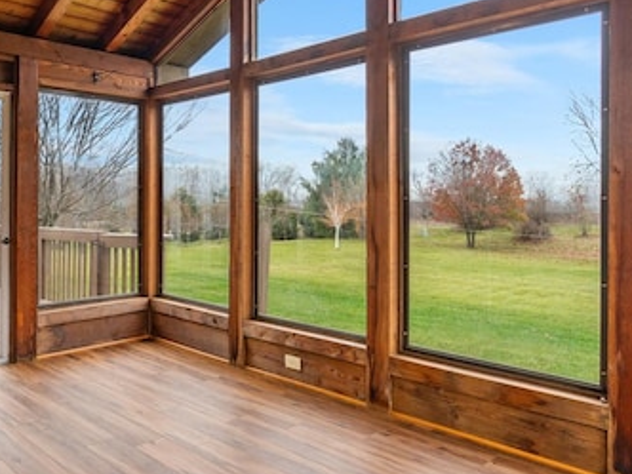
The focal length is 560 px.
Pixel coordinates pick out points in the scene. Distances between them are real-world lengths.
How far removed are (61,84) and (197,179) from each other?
1437 millimetres

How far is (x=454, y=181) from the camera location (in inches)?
144

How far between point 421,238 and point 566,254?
0.77 metres

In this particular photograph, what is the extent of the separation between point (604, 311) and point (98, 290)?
389 cm

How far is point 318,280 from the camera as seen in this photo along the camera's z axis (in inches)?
166

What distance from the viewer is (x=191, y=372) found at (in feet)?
14.1

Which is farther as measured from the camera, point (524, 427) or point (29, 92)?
point (29, 92)

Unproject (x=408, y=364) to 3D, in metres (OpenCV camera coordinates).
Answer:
(0.53, 0.78, 3.58)

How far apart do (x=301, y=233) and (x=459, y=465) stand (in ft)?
6.45

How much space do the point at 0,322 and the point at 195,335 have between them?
1.66 meters

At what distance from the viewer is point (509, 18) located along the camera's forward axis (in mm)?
3349

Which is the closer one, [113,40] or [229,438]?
[229,438]

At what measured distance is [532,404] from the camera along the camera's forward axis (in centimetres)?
317

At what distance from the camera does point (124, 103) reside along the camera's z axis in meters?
5.20

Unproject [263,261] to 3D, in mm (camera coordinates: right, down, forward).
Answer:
(-444, 201, 4535)

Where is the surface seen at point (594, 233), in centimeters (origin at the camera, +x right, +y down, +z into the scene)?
(136, -1, 318)

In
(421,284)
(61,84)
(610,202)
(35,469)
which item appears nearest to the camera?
(35,469)

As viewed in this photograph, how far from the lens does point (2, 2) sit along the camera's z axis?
4.05 meters

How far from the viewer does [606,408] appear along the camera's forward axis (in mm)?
2979

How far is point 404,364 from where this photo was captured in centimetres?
359

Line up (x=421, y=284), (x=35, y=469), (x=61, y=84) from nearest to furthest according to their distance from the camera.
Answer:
(x=35, y=469), (x=421, y=284), (x=61, y=84)

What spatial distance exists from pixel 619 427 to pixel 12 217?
4.20m

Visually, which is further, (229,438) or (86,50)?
(86,50)
